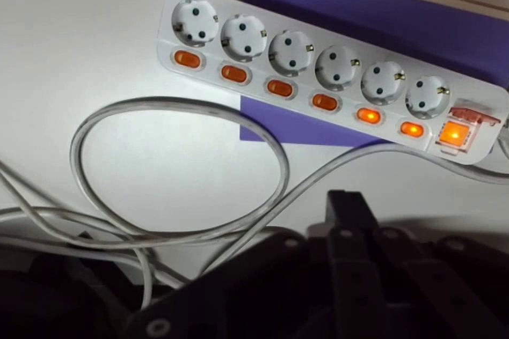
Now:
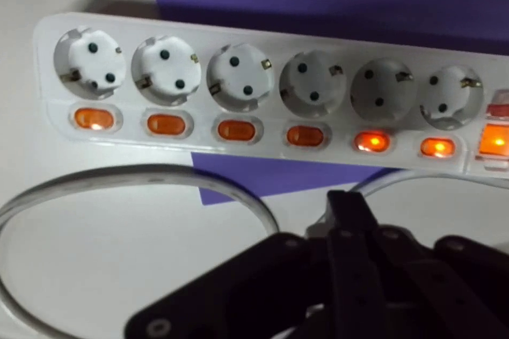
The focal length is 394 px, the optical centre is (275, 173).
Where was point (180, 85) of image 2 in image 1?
[248, 49]
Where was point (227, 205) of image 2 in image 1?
[257, 143]
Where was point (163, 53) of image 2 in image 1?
[241, 26]
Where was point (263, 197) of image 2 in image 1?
[283, 143]
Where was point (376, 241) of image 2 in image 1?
on the gripper
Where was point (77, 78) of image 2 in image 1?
[180, 30]
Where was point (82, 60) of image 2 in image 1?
[186, 18]
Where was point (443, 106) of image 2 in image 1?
[422, 103]
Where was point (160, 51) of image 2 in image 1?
[240, 24]
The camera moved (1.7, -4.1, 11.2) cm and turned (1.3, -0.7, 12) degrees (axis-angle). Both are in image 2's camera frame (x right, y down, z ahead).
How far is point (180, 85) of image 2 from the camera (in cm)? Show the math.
Match in image 1: (248, 49)
Lens distortion: small
Corrected for the turn = (248, 49) rotated by (-1.3, 0.7, -12) degrees = (229, 67)
Shift in x = 229 − 180 = 49 px
Pixels from centre = 229 − 275 = -46 px
Depth = (focal length × move right − pixels from centre × move ahead) ÷ shift = (394 × 1.7 − (-46) × 11.2) ÷ 49 = (669.8 − (-515.2)) ÷ 49 = 1185 ÷ 49 = 24.2 cm
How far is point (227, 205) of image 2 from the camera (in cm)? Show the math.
Match in image 1: (257, 143)
Lens distortion: small
Corrected for the turn = (257, 143) rotated by (-1.3, 0.7, -12) degrees = (257, 156)
Shift in y = 156 − 205 = -49 px
Pixels from centre = 156 − 173 = -17 px
Depth = (focal length × move down − pixels from centre × move ahead) ÷ shift = (394 × (-4.1) − (-17) × 11.2) ÷ (-49) = (-1615.4 − (-190.4)) ÷ (-49) = -1425 ÷ (-49) = 29.1 cm
